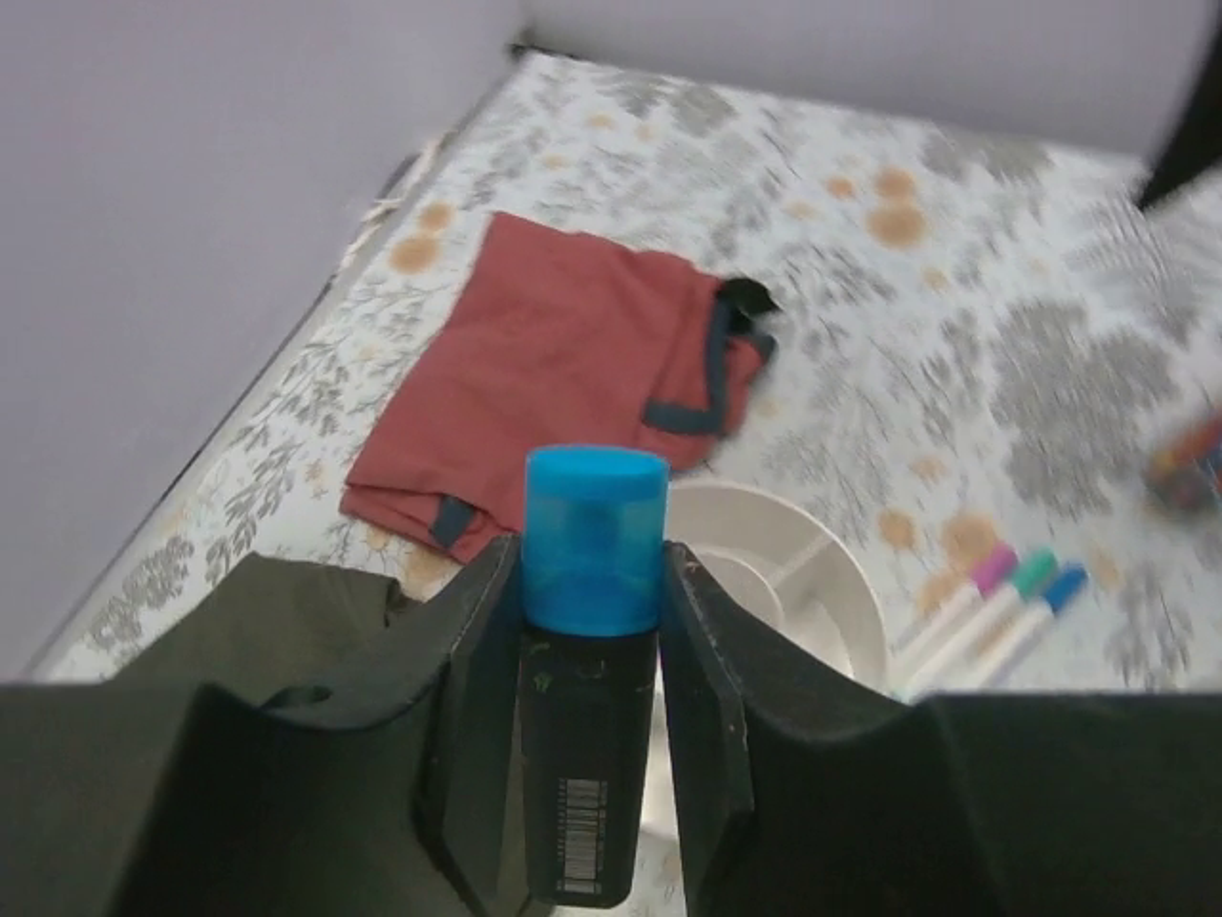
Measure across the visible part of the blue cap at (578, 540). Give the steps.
True span: about 2.4 cm
Edge pixels: (524, 537), (661, 545)
Span in pixels = sqrt((661 - 524)^2 + (545 - 537)^2) = 137 px
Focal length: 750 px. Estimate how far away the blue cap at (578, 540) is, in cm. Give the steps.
Depth = focal length * true span / span in pixels = 750 * 2.4 / 137 = 13.1 cm
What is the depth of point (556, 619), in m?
0.130
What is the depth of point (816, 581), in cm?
33.8
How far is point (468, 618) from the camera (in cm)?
10.0
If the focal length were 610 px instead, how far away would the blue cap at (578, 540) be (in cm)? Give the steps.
Depth = focal length * true span / span in pixels = 610 * 2.4 / 137 = 10.7 cm
